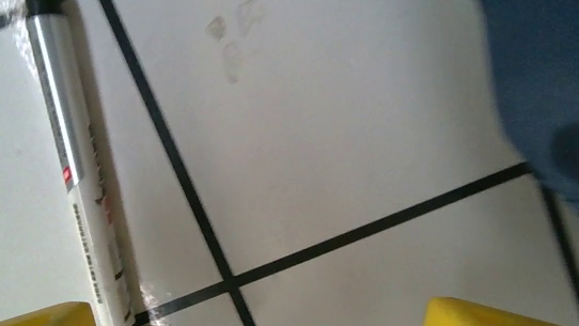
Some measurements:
Query: Scanning this photo from top to bottom, which do you reach first, the pen at column 76, row 161 or the white tiles at column 332, row 97?
Result: the white tiles
Query: Which side of the white tiles at column 332, row 97 is the midpoint between the white tiles at column 332, row 97 and the pen at column 76, row 161, right or left?
Result: left
Query: Which direction, right or left, should a viewer glance to move from the pen at column 76, row 161 over to the white tiles at column 332, row 97 in this picture?
Result: right
Query: If this image loads line by line from the top down, which of the pen at column 76, row 161 or the white tiles at column 332, row 97 appears on screen first?
Result: the white tiles
